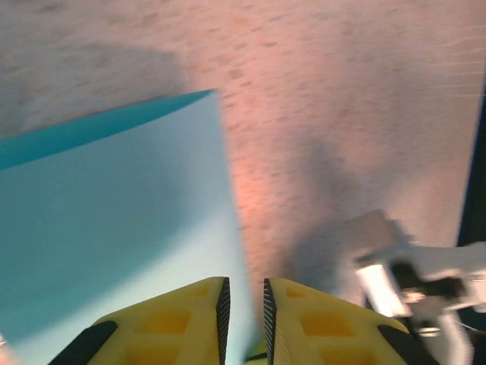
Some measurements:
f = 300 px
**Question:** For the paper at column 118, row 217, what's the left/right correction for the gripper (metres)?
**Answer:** 0.050 metres left

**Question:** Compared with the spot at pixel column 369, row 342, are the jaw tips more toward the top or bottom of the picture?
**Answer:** top

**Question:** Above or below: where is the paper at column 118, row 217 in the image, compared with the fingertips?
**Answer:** above

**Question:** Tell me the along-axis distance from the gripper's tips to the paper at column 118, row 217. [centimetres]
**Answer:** 2.8 centimetres

